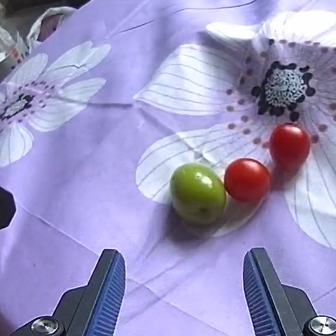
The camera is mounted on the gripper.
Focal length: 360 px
Q: How much is the width of the green oval fruit at (198, 194) (inches)? Leave out the unit.
A: 1.3
Q: What is the distance between the camera and the green oval fruit at (198, 194) (inches)? Leave out the unit.
A: 8.2
